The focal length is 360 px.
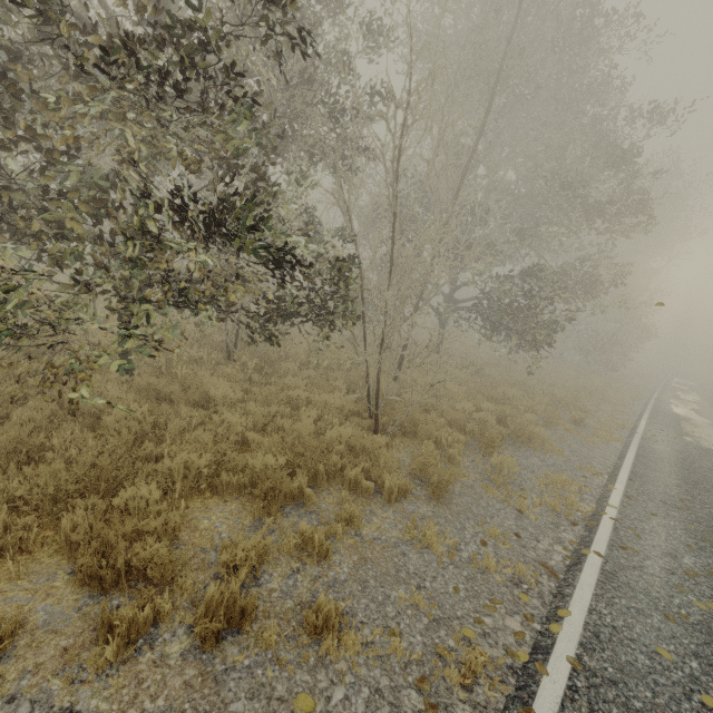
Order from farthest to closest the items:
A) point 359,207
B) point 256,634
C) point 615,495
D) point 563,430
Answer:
point 359,207
point 563,430
point 615,495
point 256,634

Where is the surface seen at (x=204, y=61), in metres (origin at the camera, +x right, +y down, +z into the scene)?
(-1.55, -3.00, 3.63)

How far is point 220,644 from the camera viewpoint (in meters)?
3.02

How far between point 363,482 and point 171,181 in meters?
5.56

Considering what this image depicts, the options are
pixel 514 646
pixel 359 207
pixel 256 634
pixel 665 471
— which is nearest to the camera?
pixel 256 634

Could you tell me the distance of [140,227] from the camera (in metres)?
3.85

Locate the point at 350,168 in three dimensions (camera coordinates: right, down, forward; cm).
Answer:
(-16, -492, 935)

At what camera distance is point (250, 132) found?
3.61 meters

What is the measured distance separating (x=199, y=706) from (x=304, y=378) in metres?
7.80

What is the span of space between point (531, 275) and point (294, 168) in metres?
9.86

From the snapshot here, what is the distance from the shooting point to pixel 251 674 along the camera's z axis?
286cm

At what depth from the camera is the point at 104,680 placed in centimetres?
260

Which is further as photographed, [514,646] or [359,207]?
[359,207]

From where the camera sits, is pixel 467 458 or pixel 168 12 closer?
pixel 168 12

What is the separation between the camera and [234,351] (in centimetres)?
1003

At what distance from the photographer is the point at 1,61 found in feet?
14.4

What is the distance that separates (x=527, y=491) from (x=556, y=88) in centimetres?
1573

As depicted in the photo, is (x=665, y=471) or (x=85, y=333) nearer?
(x=85, y=333)

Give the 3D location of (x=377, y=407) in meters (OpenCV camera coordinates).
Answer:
(0.46, 1.13, 7.97)

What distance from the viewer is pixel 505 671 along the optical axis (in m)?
3.32

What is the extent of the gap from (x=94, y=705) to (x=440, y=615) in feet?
9.96

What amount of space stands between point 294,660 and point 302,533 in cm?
132

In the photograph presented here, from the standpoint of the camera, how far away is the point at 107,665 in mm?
2699
